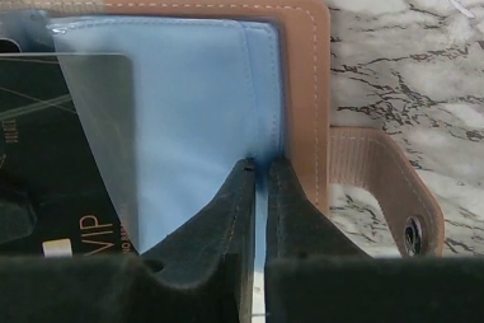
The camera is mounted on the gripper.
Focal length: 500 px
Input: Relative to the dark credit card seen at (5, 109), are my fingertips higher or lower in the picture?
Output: In the picture, the fingertips appear lower than the dark credit card seen at (5, 109).
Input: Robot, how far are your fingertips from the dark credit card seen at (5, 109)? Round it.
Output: From the end effector fingertips to the dark credit card seen at (5, 109) it is 8 cm.
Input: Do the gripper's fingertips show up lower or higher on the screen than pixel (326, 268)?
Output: In the frame, the gripper's fingertips appear higher than pixel (326, 268).
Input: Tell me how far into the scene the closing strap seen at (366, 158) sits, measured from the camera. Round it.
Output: From the lens, the closing strap seen at (366, 158) is about 15 cm away.
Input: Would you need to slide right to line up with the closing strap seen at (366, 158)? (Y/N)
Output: Y
